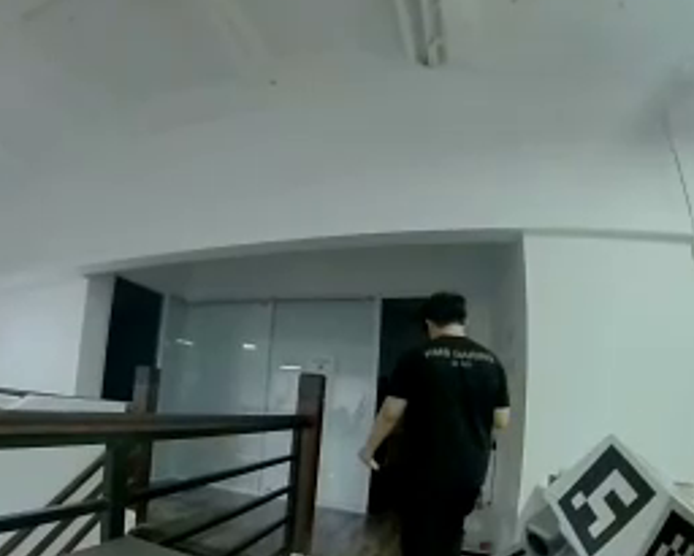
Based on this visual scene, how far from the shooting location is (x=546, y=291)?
2.37 meters

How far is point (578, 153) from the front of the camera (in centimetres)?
254.5

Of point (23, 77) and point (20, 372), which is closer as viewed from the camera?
point (23, 77)

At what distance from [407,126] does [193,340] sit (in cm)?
376.5

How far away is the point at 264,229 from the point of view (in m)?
2.86

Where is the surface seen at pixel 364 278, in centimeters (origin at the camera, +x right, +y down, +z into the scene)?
(19.4, -0.5, 455.9)

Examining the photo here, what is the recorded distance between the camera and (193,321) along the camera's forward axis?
5165 mm

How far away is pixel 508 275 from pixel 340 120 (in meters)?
1.65

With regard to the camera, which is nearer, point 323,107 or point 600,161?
point 600,161

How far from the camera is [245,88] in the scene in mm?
3308

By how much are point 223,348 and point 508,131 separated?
391.4 centimetres

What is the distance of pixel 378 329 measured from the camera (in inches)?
181.79

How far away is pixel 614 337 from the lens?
2218 millimetres

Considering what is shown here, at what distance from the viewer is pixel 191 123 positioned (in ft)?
10.95

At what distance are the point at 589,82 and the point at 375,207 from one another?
1.75 metres

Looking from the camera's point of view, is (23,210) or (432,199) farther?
(23,210)

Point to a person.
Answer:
(445, 435)

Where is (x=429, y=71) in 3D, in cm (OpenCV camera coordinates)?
(61.5, -149.2, 295.9)
